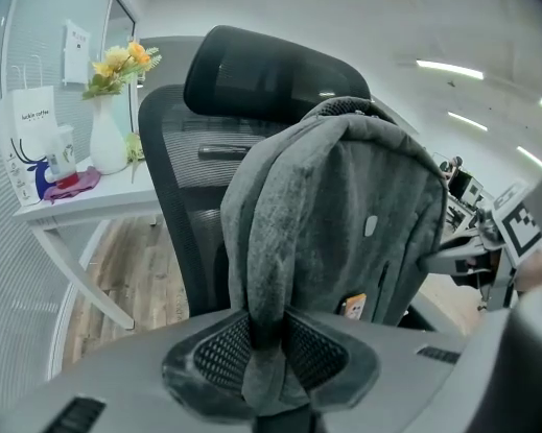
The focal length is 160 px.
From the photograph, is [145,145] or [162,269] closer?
[145,145]

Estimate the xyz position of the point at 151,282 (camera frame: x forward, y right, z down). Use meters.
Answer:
(0.786, -0.745, 0.404)

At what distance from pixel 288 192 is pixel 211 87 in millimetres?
229

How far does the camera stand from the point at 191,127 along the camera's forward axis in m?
0.243

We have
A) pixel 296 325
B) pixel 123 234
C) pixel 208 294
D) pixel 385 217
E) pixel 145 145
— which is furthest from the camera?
pixel 123 234

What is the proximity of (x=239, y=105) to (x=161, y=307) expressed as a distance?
0.997 m

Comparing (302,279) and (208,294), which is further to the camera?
(208,294)

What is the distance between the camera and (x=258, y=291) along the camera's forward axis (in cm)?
9.2

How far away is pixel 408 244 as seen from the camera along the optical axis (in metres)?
0.170

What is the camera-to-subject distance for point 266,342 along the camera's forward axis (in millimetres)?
90

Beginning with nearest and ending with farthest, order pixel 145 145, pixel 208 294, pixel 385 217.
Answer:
pixel 385 217
pixel 145 145
pixel 208 294

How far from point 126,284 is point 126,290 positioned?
50 millimetres

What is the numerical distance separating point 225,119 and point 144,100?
0.151m

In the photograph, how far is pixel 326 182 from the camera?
12.1cm

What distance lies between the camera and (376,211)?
148 millimetres

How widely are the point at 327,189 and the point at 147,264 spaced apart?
1.218 m

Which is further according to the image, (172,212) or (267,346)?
(172,212)

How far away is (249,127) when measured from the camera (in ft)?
0.910

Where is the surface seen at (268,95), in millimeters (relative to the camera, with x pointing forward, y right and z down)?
(239, -2, -212)

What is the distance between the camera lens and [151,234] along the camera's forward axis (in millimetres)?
1104

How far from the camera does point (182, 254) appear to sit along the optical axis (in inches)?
9.87

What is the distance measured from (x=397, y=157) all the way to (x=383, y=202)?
57 millimetres

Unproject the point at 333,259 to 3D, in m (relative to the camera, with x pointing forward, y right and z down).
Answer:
(0.130, 0.055, 0.037)
